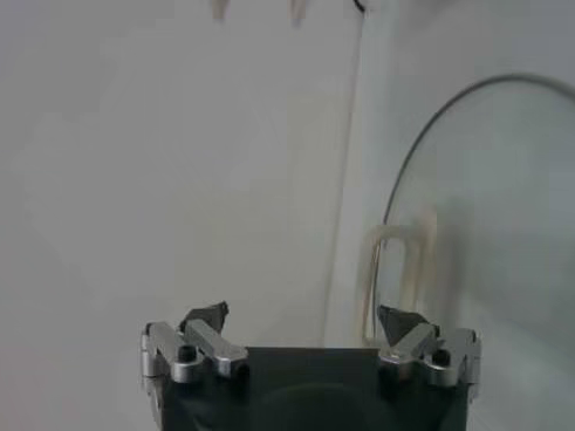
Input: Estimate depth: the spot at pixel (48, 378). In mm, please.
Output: 572 mm
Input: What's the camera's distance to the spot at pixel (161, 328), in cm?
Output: 17.7 cm
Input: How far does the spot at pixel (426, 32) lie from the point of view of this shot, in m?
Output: 0.345 m
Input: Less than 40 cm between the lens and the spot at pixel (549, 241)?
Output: yes
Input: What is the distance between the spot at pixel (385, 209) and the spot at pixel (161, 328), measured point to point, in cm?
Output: 28.7 cm
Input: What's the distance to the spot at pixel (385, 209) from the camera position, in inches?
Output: 16.0 in
